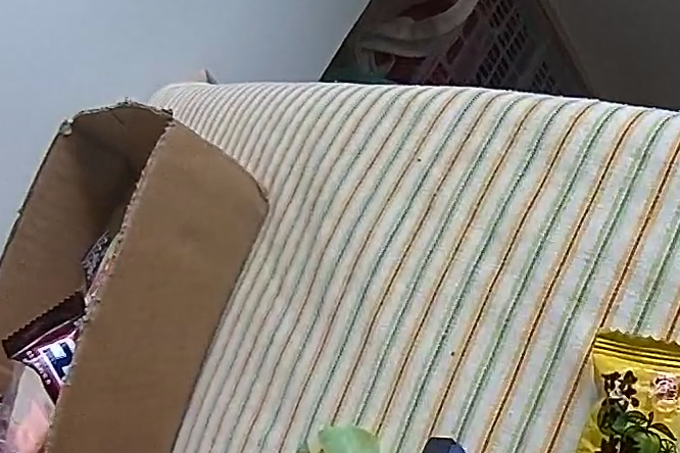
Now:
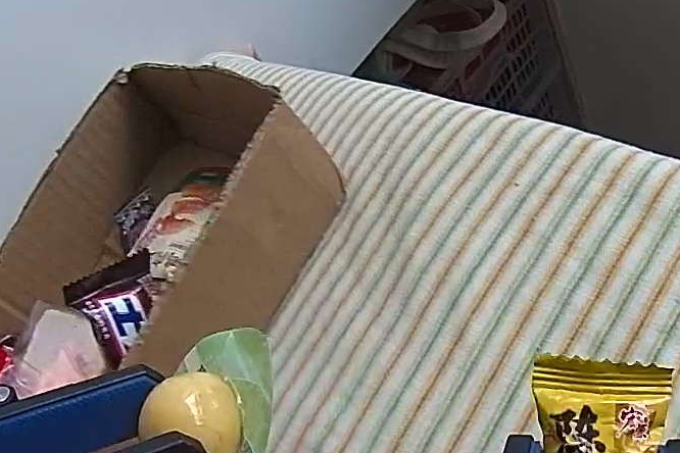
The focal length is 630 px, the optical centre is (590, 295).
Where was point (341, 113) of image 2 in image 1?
[264, 120]
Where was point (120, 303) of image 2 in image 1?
[57, 348]
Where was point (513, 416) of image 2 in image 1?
[422, 414]
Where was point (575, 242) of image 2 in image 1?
[477, 211]
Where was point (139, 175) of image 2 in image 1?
[102, 218]
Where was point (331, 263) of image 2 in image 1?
[258, 275]
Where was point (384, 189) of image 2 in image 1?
[301, 189]
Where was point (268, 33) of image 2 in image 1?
[221, 55]
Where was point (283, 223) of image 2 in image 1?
[199, 243]
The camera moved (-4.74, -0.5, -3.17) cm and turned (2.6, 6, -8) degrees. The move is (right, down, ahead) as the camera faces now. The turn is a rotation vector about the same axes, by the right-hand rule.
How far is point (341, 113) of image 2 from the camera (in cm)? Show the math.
Same point in image 1: (264, 120)
Lens distortion: too large to triangulate
Depth by eye ≈ 27.8 cm
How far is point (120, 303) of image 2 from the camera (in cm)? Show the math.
Same point in image 1: (57, 348)
Lens distortion: too large to triangulate
Depth by eye ≈ 18.2 cm
